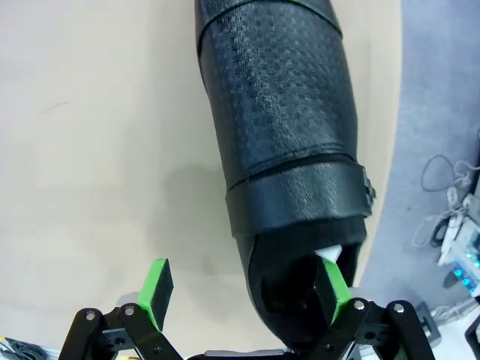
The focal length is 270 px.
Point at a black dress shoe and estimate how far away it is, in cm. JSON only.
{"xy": [281, 142], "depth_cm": 10.9}
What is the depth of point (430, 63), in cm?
101.2
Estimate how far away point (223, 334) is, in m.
0.29
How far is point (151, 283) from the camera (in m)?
0.11
